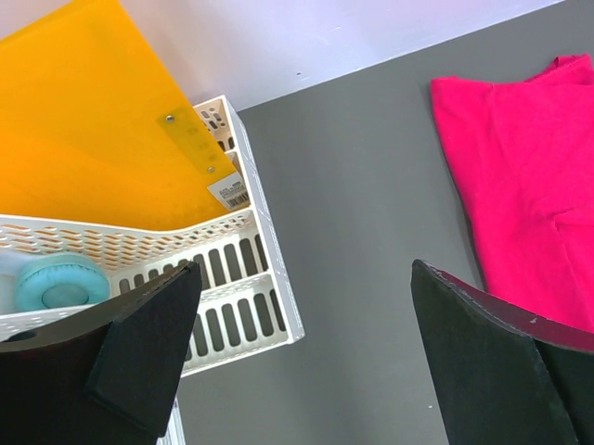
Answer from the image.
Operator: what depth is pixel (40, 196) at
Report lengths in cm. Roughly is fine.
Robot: The camera is 36 centimeters from pixel (40, 196).
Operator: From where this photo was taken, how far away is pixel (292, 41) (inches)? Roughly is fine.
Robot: 18 inches from the camera.
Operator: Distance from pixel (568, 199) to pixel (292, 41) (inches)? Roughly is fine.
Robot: Roughly 16 inches.
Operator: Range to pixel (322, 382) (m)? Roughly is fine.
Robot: Close to 0.46 meters.
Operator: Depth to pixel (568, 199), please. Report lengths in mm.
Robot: 459 millimeters from the camera.
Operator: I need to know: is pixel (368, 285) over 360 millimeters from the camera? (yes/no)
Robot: Yes
